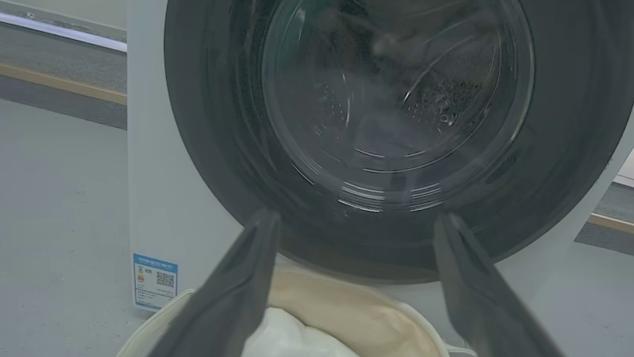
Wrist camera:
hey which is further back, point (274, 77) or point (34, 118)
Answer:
Point (34, 118)
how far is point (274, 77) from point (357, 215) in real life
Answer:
18.6 centimeters
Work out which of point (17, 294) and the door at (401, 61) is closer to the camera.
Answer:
The door at (401, 61)
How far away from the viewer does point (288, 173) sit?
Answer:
46.4 centimeters
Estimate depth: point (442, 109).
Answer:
44.6 centimeters
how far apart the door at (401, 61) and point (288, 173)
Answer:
18.2 centimeters
